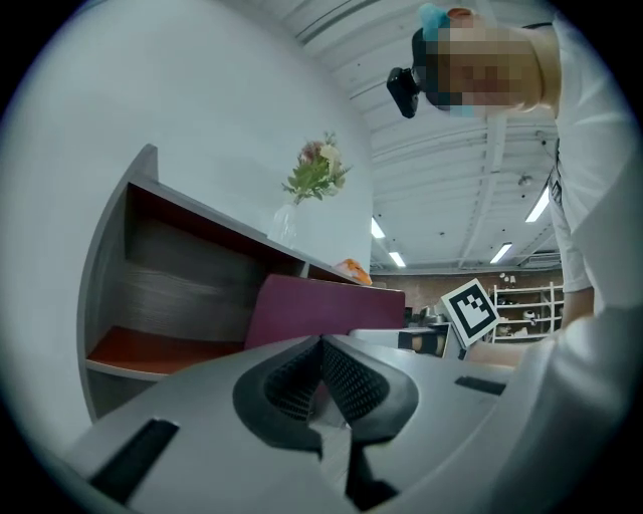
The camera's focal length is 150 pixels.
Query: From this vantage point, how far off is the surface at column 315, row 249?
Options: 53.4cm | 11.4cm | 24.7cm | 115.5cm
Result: 53.4cm
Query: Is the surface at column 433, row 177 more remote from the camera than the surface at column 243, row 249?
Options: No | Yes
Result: Yes
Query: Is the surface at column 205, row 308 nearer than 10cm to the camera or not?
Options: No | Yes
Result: No
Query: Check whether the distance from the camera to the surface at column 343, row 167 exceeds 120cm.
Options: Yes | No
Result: No
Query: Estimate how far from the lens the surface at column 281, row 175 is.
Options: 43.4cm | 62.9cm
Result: 43.4cm
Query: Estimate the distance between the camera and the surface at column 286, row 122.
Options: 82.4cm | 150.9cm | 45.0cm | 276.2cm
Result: 45.0cm
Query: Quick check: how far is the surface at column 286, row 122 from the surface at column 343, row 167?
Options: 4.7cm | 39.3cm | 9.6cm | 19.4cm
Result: 39.3cm
